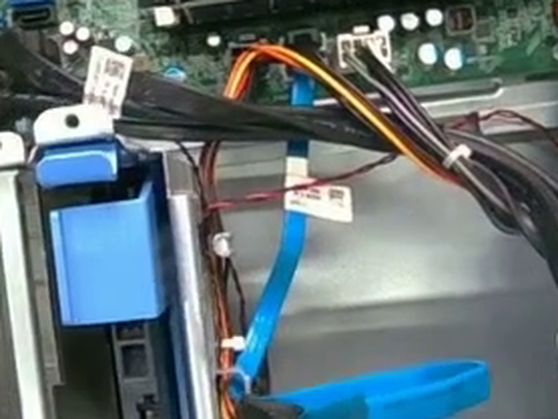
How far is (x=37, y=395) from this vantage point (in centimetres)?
17.6

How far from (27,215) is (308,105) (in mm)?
120

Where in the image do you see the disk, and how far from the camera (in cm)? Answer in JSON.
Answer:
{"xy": [103, 253], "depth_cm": 17.3}

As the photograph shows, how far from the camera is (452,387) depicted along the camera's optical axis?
17.0 centimetres

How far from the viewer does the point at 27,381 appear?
0.18 metres

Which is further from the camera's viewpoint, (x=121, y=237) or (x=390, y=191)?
(x=390, y=191)

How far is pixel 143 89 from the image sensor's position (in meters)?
0.24

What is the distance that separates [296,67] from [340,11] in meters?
0.05

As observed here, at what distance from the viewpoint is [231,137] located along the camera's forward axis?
0.850ft

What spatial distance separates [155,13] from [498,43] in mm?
133

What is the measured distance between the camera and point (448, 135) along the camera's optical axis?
0.27 m

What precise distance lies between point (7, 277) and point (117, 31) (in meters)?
0.16

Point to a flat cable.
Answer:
[378,393]

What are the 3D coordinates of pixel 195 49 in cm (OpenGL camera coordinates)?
(-3.3, 6.3, -31.2)

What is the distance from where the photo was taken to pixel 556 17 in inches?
12.41

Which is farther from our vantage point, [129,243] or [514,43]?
[514,43]

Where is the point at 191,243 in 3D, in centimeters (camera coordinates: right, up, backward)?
(-2.1, -0.8, -18.6)

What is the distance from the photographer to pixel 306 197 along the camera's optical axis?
27.0cm
